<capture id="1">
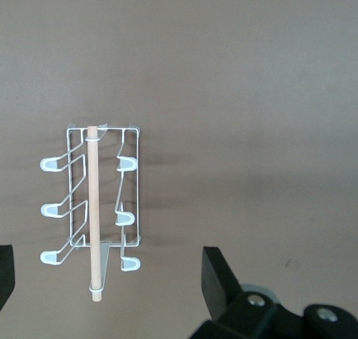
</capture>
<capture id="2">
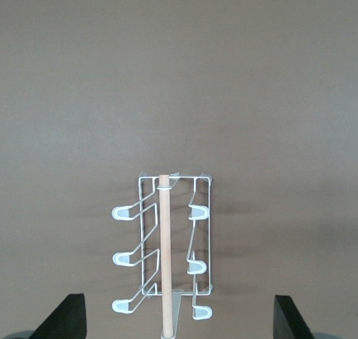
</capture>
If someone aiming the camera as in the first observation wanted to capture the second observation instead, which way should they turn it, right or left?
Left

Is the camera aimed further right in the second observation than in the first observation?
No

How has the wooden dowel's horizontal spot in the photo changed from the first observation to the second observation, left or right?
Right

